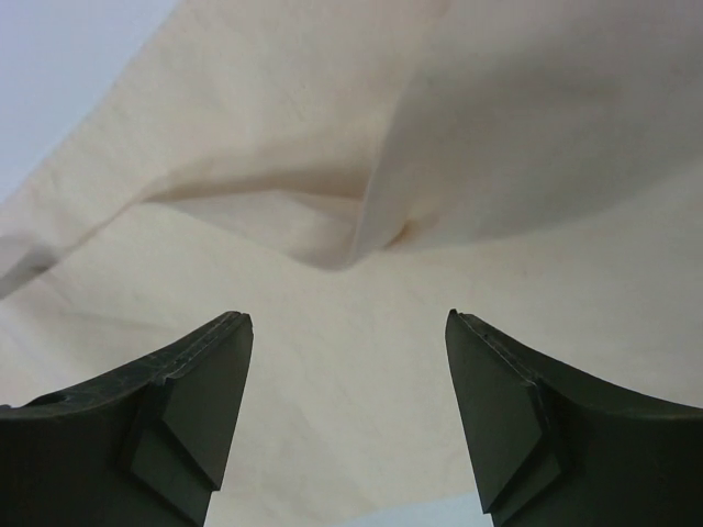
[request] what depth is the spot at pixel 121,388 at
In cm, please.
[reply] About 8.0 centimetres from the camera.
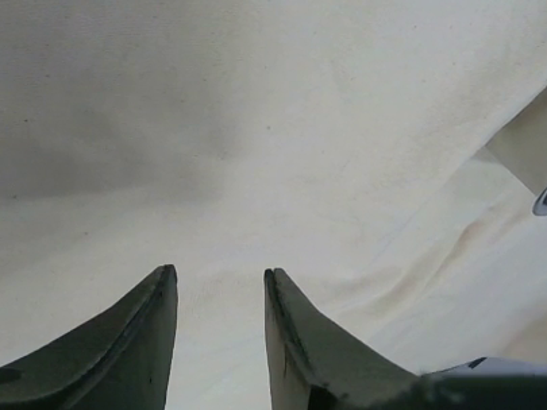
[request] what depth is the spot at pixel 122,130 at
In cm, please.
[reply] About 14.0 centimetres from the camera.
